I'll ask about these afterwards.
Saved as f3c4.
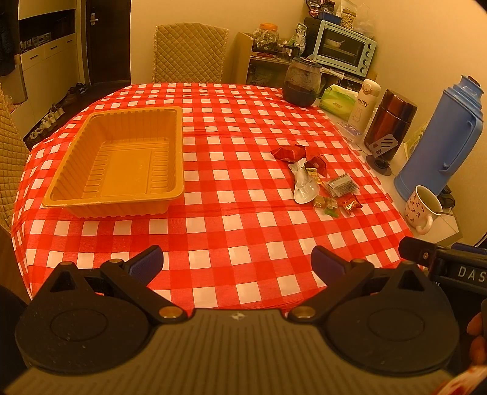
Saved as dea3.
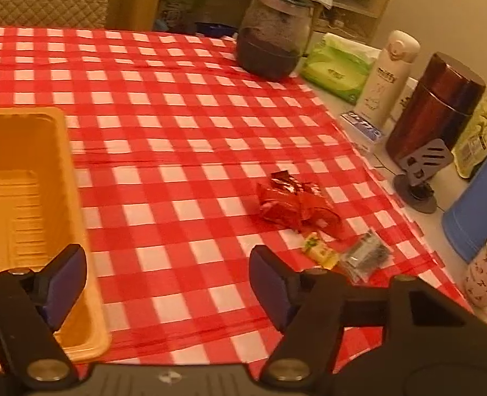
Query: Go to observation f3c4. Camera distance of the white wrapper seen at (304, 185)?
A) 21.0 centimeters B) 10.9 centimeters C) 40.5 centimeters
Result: C)
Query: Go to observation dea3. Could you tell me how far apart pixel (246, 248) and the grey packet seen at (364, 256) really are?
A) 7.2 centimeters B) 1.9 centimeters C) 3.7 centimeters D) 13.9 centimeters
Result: D)
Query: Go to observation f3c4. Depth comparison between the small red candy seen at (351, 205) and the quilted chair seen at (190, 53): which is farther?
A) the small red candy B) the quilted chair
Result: B)
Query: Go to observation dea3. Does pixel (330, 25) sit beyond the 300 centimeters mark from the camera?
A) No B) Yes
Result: A)
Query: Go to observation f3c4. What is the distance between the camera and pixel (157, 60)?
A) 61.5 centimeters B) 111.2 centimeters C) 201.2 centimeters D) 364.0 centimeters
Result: B)
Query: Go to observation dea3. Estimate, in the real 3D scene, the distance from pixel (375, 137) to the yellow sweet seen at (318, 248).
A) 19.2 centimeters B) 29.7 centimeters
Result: B)
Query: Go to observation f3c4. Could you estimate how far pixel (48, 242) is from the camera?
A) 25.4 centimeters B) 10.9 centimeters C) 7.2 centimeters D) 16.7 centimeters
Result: A)
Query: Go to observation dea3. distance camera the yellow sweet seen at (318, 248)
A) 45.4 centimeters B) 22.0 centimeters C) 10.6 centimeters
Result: A)
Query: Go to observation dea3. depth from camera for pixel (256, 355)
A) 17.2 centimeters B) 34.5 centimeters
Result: B)
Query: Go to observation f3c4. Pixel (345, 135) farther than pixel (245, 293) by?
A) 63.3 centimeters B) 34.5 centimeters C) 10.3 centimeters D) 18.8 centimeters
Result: B)
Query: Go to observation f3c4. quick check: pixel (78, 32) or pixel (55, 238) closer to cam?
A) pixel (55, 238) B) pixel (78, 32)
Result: A)
